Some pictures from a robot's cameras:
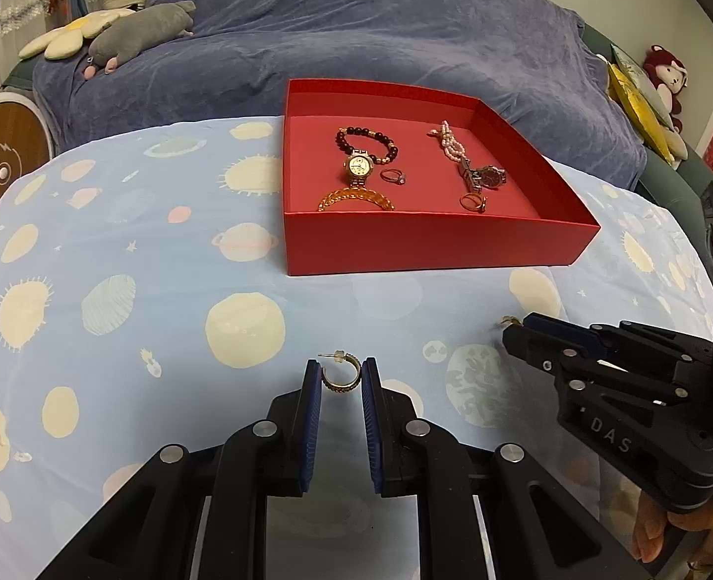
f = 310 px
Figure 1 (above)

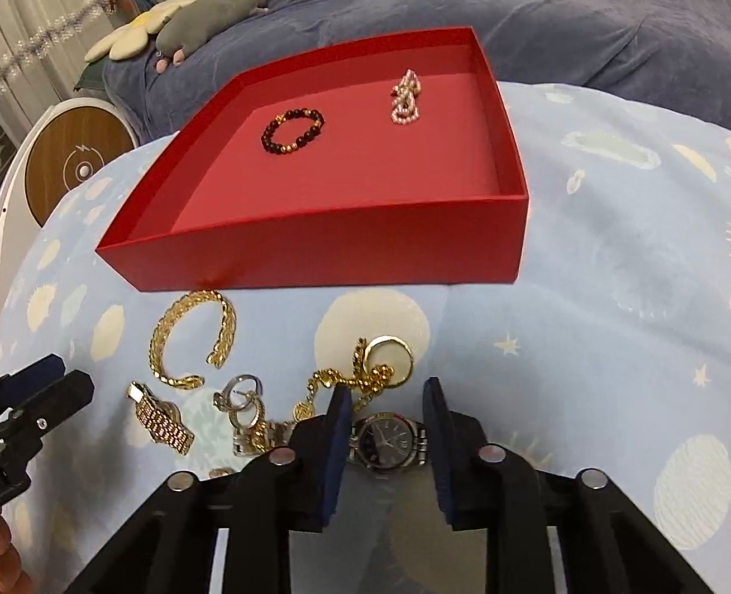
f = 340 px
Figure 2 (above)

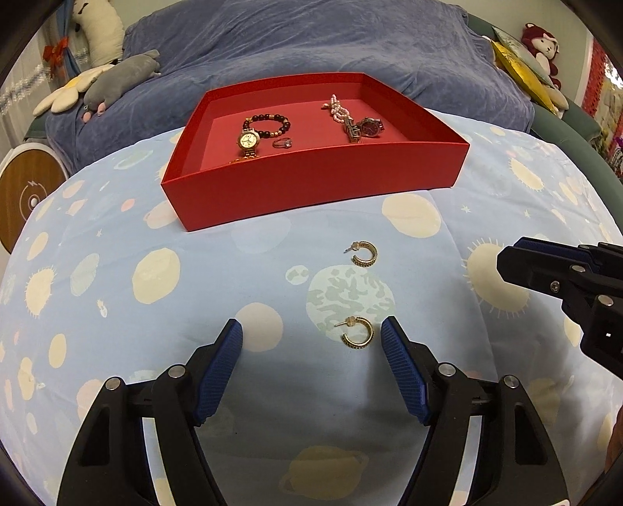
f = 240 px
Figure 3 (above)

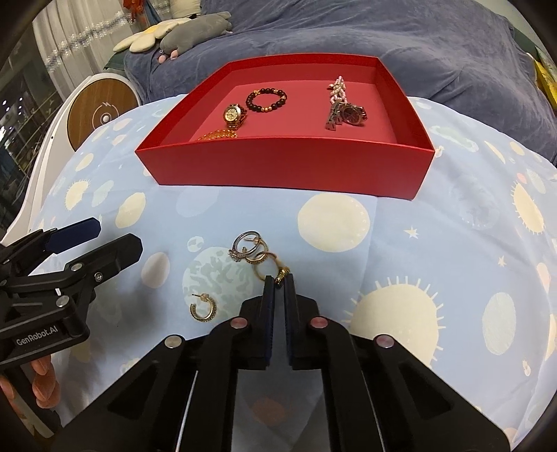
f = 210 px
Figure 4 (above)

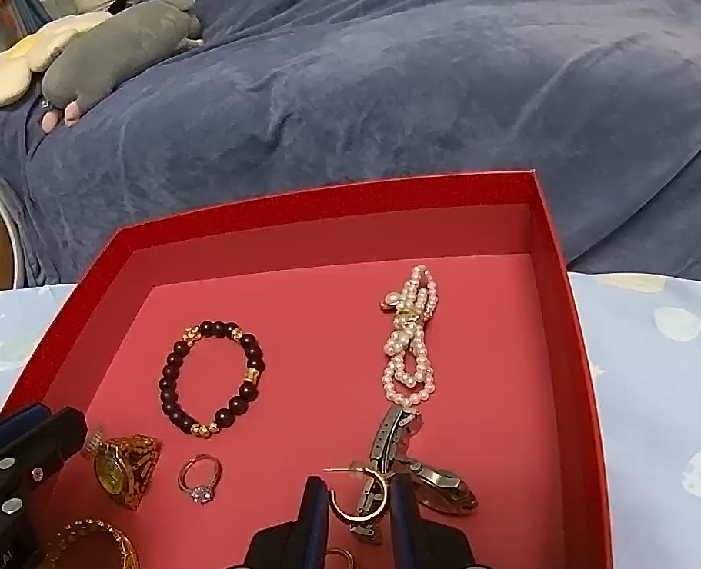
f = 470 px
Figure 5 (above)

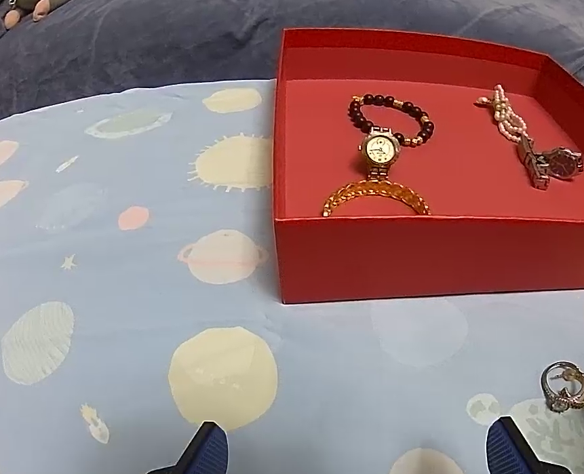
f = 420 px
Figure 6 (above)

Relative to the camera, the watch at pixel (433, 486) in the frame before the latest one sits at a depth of 5.3 inches.
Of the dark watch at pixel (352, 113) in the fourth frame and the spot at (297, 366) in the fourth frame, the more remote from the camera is the dark watch at pixel (352, 113) in the fourth frame.
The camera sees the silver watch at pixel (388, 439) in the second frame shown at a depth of 4.5 inches.
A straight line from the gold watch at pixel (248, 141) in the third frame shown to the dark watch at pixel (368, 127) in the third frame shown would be 5.1 inches long.
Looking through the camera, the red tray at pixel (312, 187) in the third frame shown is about 6.5 inches away.
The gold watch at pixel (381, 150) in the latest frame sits 9.3 inches from the camera.
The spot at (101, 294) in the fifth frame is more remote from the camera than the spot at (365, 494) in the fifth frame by 3.9 inches.
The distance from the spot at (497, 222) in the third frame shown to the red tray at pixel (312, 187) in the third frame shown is 6.7 inches.
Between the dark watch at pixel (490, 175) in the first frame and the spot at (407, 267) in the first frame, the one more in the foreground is the spot at (407, 267) in the first frame.
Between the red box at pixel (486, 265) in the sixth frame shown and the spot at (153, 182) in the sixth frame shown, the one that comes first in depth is the red box at pixel (486, 265) in the sixth frame shown.
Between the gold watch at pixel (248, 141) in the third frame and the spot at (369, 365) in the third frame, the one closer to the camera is the spot at (369, 365) in the third frame.
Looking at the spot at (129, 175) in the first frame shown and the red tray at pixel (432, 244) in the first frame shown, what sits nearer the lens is the red tray at pixel (432, 244) in the first frame shown.
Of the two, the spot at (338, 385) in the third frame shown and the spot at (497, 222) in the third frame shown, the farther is the spot at (497, 222) in the third frame shown.
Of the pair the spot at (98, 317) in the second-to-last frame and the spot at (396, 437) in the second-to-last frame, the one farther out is the spot at (98, 317) in the second-to-last frame.
